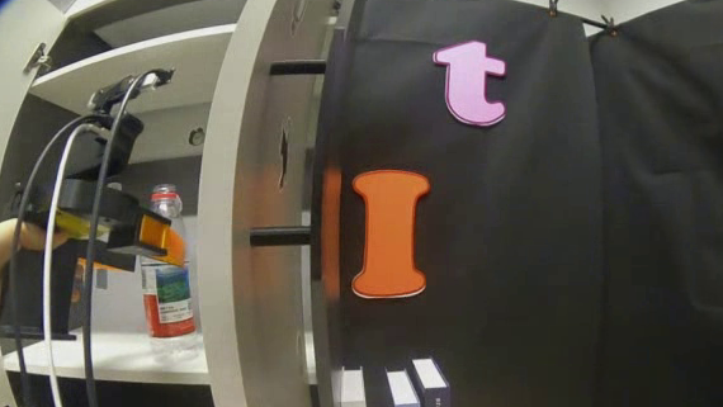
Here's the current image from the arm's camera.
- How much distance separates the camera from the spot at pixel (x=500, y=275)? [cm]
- about 91.5cm
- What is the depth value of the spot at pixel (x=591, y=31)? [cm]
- about 114.6cm
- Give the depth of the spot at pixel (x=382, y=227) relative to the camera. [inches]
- about 35.8in
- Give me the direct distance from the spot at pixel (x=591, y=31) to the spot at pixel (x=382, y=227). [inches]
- about 42.3in
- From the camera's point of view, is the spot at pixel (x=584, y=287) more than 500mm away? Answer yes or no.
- yes
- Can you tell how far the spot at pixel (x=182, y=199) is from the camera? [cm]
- about 72.4cm
